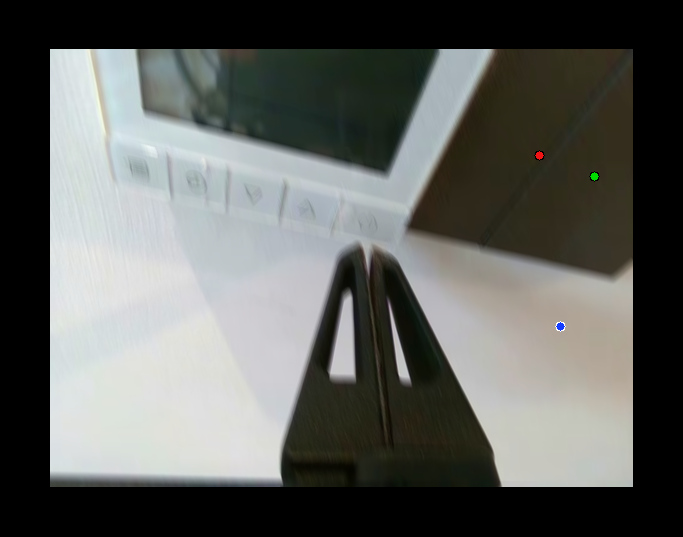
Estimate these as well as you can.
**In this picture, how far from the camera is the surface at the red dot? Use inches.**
4.2 inches

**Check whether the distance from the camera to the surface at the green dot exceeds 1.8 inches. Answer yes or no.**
yes

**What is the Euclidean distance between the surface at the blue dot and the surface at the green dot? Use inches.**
3.6 inches

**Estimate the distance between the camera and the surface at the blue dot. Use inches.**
7.1 inches

